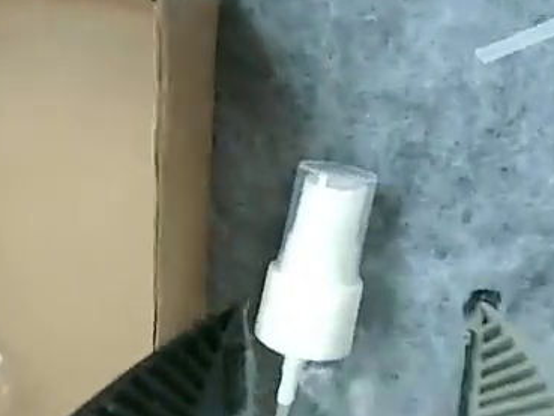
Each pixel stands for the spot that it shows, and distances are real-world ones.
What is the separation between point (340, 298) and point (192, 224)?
0.037 metres

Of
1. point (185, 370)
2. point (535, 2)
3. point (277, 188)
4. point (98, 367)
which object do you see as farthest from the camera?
point (98, 367)

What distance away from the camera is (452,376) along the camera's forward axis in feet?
0.547

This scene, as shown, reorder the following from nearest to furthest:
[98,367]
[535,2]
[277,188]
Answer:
1. [535,2]
2. [277,188]
3. [98,367]

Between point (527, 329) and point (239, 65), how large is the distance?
9.2cm

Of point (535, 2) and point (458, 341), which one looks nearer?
point (535, 2)

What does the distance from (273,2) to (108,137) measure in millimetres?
52

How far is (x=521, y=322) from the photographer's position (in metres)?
0.159

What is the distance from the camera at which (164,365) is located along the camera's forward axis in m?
0.112

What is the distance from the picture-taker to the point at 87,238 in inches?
6.92

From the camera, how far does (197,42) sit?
13.9 cm

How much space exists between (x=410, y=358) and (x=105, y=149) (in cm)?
9.2

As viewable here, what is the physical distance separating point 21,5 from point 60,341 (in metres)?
0.089

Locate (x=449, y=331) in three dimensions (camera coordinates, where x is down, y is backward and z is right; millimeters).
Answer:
(30, -164, 42)

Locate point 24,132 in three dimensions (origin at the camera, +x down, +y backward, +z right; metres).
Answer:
(-0.019, -0.171, -0.064)

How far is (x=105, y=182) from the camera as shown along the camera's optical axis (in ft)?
0.559

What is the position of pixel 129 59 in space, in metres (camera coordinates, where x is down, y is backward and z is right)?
(-0.035, -0.160, -0.035)

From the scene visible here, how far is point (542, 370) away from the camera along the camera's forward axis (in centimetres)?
10.4

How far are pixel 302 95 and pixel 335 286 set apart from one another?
0.044 metres

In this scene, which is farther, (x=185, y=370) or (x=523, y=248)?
(x=523, y=248)

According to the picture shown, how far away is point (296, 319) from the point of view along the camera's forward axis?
0.484ft

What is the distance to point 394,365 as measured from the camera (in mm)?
169
